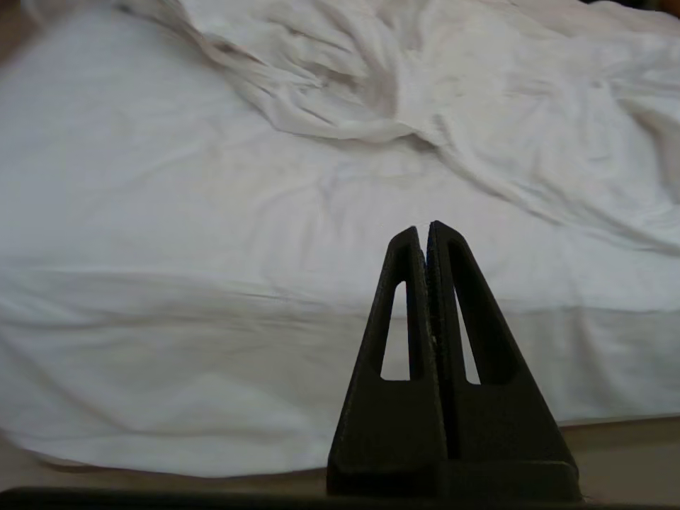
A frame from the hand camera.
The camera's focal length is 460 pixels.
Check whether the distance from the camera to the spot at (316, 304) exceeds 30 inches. No
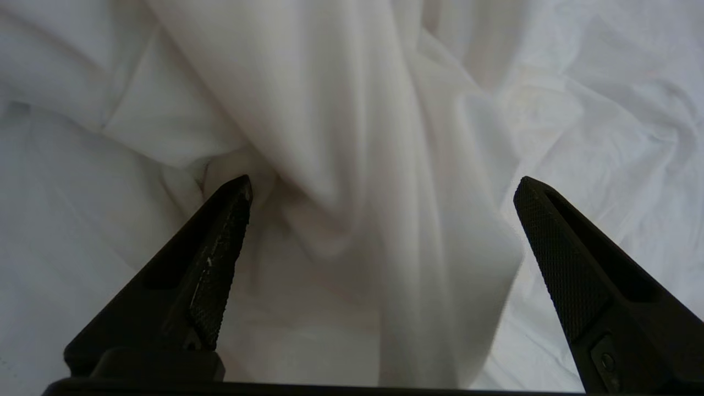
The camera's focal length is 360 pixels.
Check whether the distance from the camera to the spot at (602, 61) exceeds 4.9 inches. Yes
